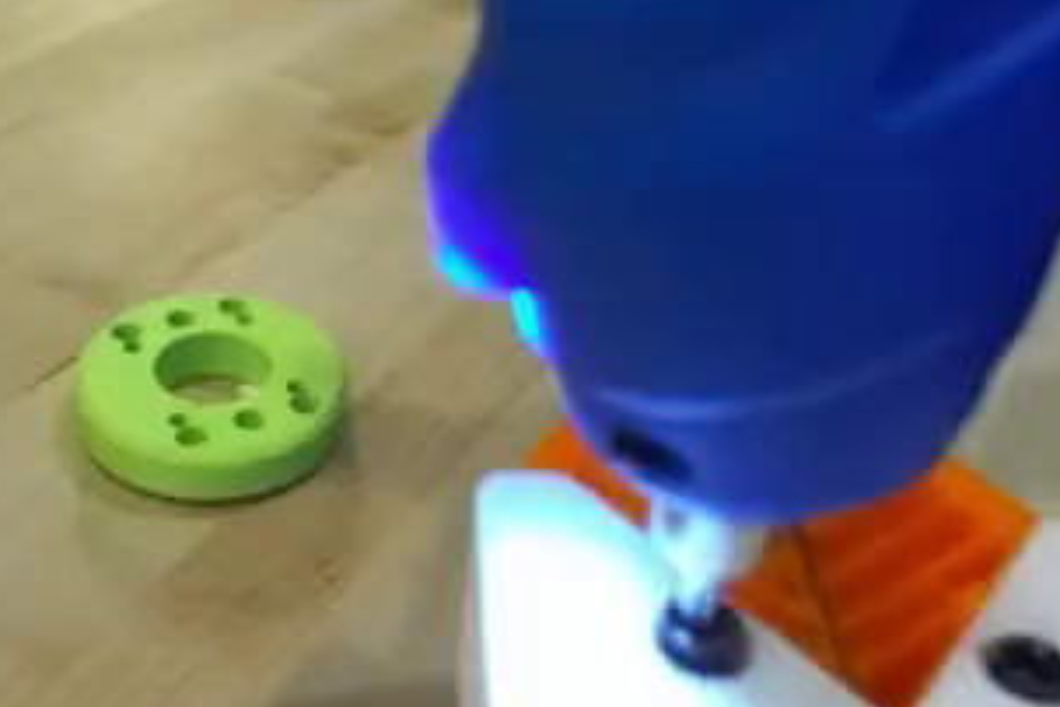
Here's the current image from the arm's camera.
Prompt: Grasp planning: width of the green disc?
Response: around 85 mm

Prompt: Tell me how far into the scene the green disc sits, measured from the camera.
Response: around 437 mm

